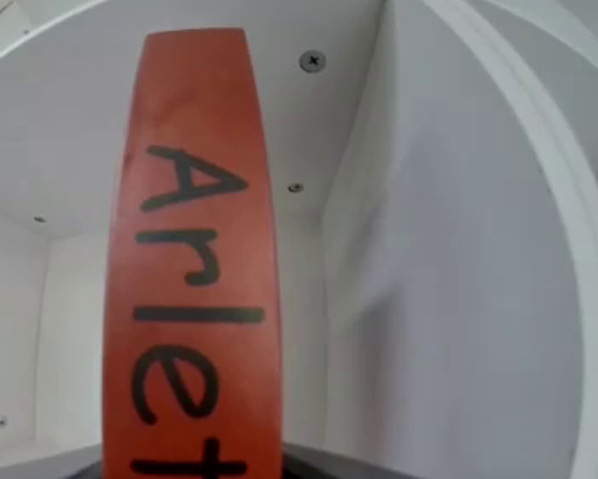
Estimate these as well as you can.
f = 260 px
> Depth estimate for the spot at column 70, row 437, please. (Unit: cm) Format: JSON
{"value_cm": 16.8}
> Camera-to-spot at column 5, row 310 range (cm)? Format: JSON
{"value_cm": 17.2}
> Report the depth value at the spot at column 313, row 98. (Unit: cm) Format: JSON
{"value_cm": 17.5}
> What is the distance between the spot at column 38, row 175 and the spot at column 388, row 98, measured point to point (cm)? Format: JSON
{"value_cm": 28.2}
> does the camera sit more than 6 centimetres from the spot at column 388, row 98
Format: JSON
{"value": true}
> Distance of the spot at column 139, row 233 from the lens (cm)? Format: JSON
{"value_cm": 5.6}
